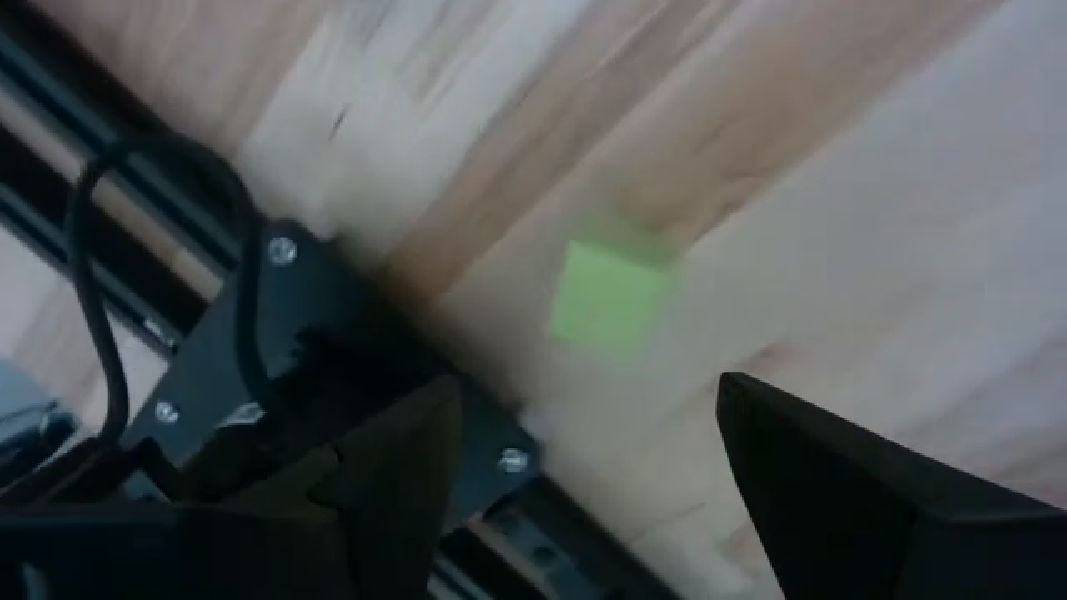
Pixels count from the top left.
breadth of the green block located at 617,280 = 3.0 centimetres
